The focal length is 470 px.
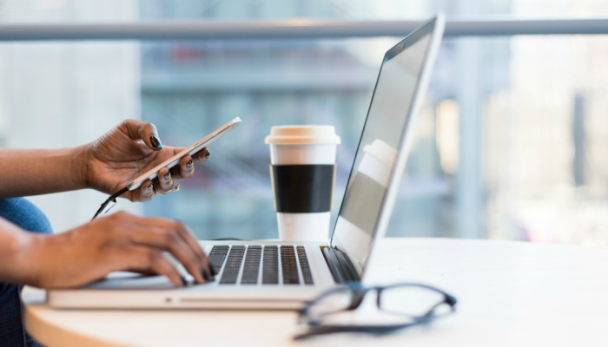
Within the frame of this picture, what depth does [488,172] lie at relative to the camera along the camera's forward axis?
2104mm

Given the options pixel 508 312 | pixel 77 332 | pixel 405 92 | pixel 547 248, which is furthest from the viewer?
pixel 547 248

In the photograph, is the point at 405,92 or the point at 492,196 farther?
the point at 492,196

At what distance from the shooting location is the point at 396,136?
0.43 m

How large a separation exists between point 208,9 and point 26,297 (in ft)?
6.82

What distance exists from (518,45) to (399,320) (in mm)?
2063

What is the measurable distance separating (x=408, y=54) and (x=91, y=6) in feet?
6.96

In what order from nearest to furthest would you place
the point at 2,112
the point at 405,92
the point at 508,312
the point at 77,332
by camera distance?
the point at 77,332
the point at 508,312
the point at 405,92
the point at 2,112

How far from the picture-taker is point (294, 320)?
342 millimetres

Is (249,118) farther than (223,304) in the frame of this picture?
Yes

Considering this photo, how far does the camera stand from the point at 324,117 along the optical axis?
2176 mm

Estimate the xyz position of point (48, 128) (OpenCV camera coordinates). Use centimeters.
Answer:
(-113, -20, 209)

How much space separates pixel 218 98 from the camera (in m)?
2.16

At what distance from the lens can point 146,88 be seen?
2.21m

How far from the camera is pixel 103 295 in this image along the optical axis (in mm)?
356

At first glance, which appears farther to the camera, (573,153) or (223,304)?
(573,153)

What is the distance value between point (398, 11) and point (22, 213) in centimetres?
190

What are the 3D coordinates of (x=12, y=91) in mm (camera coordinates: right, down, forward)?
(-1277, -360, 2074)

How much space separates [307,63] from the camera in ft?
7.28

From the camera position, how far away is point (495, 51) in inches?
84.0

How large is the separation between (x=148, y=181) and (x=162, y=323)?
390 mm

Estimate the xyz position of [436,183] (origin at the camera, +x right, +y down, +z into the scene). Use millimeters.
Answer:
(610, 46, 2180)

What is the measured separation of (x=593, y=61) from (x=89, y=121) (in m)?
2.23
